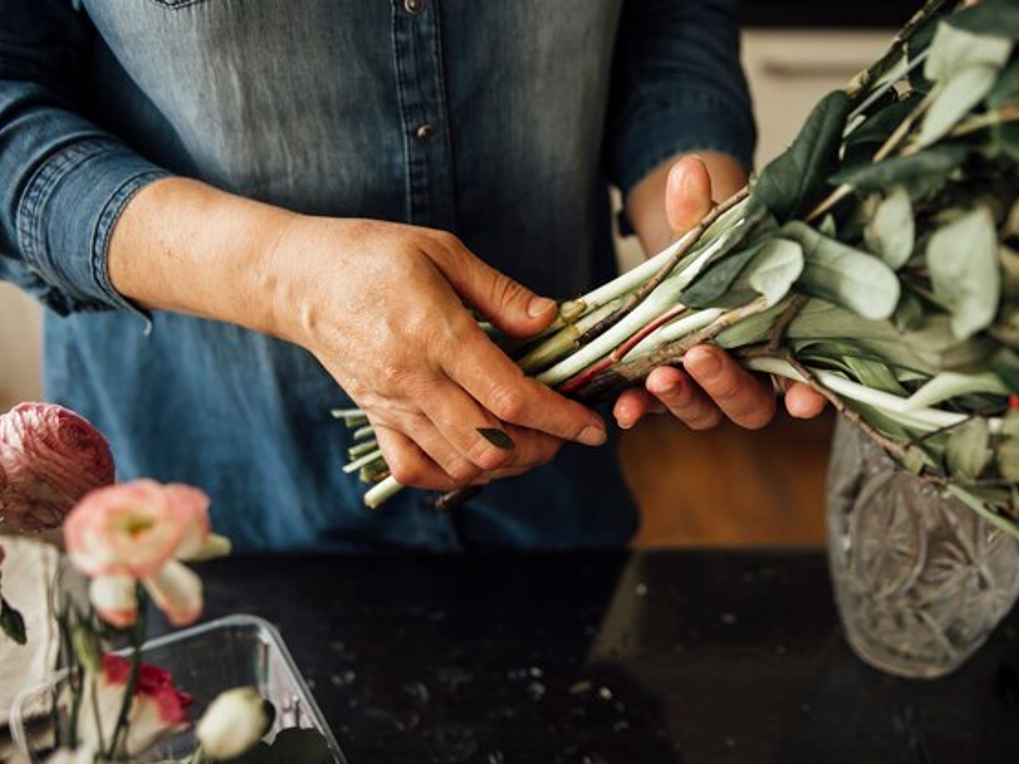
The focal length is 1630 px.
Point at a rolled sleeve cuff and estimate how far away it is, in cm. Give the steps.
Pixel: (79, 220)
Opposite edges: (61, 312), (99, 138)
Span in the image = √((99 − 61)² + (312 − 138)²) = 178 px
True span ≈ 10.9 cm
Distance from the camera = focal length × true span / span in the image = 1630 × 10.9 / 178 = 99.8 cm
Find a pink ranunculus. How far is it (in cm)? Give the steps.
Pixel: (142, 548)
Opposite edges: (66, 530), (224, 552)
Span in the image = √((224 − 66)² + (552 − 530)²) = 160 px
True span ≈ 6.2 cm
Distance from the camera = focal length × true span / span in the image = 1630 × 6.2 / 160 = 63.2 cm
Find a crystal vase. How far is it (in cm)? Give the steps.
Pixel: (913, 565)
Opposite edges: (836, 429), (970, 654)
Span in the image = √((970 − 836)² + (654 − 429)²) = 262 px
True span ≈ 16.6 cm
Distance from the camera = focal length × true span / span in the image = 1630 × 16.6 / 262 = 103.3 cm
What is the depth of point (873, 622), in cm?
104.5
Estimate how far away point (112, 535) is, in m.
0.627
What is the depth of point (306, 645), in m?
1.051
